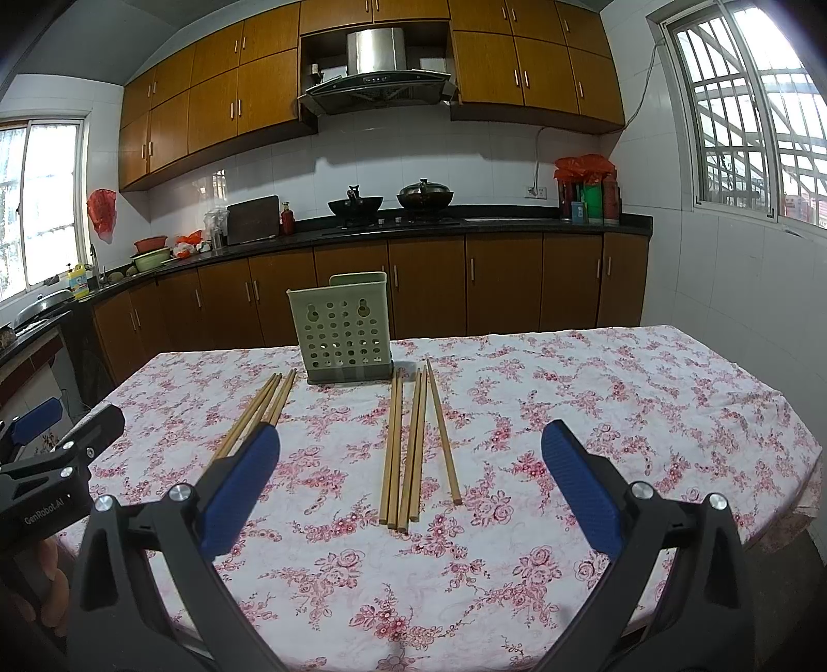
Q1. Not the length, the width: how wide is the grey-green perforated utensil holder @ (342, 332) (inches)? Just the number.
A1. 5.0

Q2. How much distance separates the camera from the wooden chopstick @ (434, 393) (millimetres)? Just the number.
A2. 414

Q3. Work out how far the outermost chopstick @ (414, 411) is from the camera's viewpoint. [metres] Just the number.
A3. 0.374

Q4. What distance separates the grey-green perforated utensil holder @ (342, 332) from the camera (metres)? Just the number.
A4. 0.426

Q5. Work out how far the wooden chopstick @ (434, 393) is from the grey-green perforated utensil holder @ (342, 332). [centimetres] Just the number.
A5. 14.8

